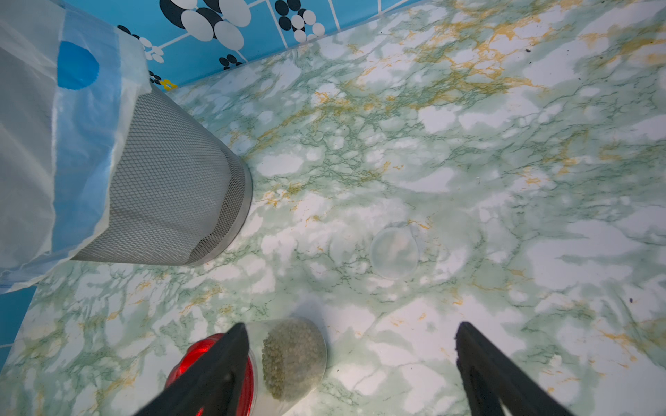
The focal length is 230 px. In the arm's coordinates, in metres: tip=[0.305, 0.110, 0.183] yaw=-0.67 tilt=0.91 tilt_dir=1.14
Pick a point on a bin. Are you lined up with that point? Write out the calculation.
Bin: pixel (173, 187)
Going straight down, the gripper lands at: (394, 321)
Error right in the picture ≈ -0.220 m
Error up in the picture ≈ 0.125 m
Picture right, in the arm's axes = (cos(yaw), sin(yaw)) = (cos(-0.67), sin(-0.67)) = (0.784, -0.621)
Picture up, in the arm's axes = (-sin(yaw), cos(yaw)) = (0.621, 0.784)
Move = error right × picture right + error up × picture up = -0.220 × (0.784, -0.621) + 0.125 × (0.621, 0.784) = (-0.095, 0.235) m
Target = tip + move = (0.305, 0.110) + (-0.095, 0.235) = (0.210, 0.345) m
Distance to move = √((-0.095)² + 0.235²) = 0.253 m
Lined up (within 0.02 m)? 0.253 ≥ 0.02, so no
